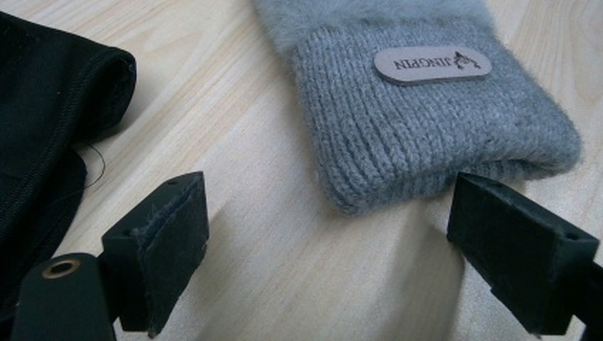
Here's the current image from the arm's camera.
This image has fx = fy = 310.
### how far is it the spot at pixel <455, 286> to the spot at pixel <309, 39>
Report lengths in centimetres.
It's about 9.8 cm.

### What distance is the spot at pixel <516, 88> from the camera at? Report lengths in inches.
About 3.8 in from the camera.

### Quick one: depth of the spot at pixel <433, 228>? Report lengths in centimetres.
Around 10.6 cm.

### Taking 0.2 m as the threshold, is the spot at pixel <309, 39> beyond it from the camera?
No.

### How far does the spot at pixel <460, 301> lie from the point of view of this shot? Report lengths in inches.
3.8 in or so.

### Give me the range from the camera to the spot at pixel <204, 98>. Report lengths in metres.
Close to 0.131 m.

